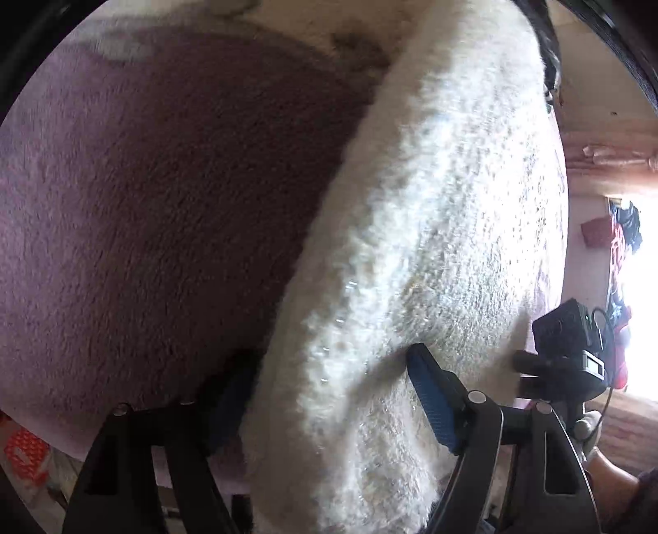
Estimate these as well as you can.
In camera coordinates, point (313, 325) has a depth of 0.083 metres.
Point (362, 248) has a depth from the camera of 0.085 metres.
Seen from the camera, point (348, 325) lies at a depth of 0.086 metres.
